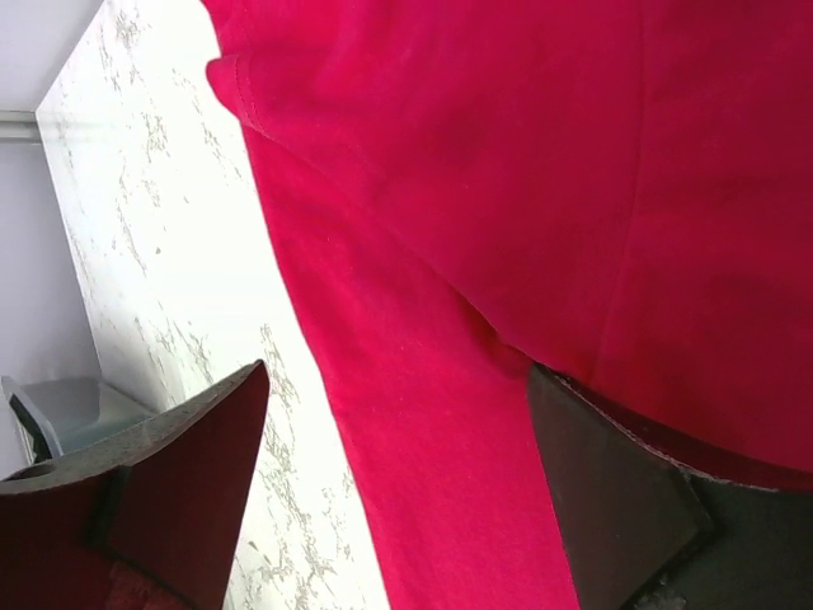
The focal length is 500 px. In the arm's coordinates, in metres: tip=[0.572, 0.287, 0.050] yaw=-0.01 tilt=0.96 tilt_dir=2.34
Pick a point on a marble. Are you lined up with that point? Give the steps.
Marble: at (184, 292)
Where the gripper would land if it went straight down: (451, 354)
Gap right in the picture ≈ -0.247 m
Gap up in the picture ≈ -0.018 m (measured parallel to the ground, though from here the point appears above the landing spot)
Picture right, in the arm's axes = (cos(yaw), sin(yaw)) = (cos(-0.01), sin(-0.01)) = (1.000, -0.010)
Picture up, in the arm's axes = (-sin(yaw), cos(yaw)) = (0.010, 1.000)
Move = gap right * picture right + gap up * picture up = -0.247 * (1.000, -0.010) + (-0.018) * (0.010, 1.000) = (-0.247, -0.016) m
Goal = tip + move = (0.572, 0.287) + (-0.247, -0.016) = (0.325, 0.271) m
Distance to move = sqrt((-0.247)^2 + (-0.016)^2) = 0.248 m
Lined up (within 0.02 m)? 0.248 >= 0.02, so no
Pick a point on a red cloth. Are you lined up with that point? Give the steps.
Red cloth: at (565, 184)
Where the gripper would land if it went straight down: (451, 354)
Gap right in the picture ≈ 0.036 m
Gap up in the picture ≈ 0.055 m
Picture right, in the arm's axes = (cos(yaw), sin(yaw)) = (cos(-0.01), sin(-0.01)) = (1.000, -0.010)
Picture up, in the arm's axes = (-sin(yaw), cos(yaw)) = (0.010, 1.000)
Move = gap right * picture right + gap up * picture up = 0.036 * (1.000, -0.010) + 0.055 * (0.010, 1.000) = (0.037, 0.055) m
Goal = tip + move = (0.572, 0.287) + (0.037, 0.055) = (0.609, 0.342) m
Distance to move = sqrt(0.037^2 + 0.055^2) = 0.066 m
Lined up (within 0.02 m)? 0.066 >= 0.02, so no
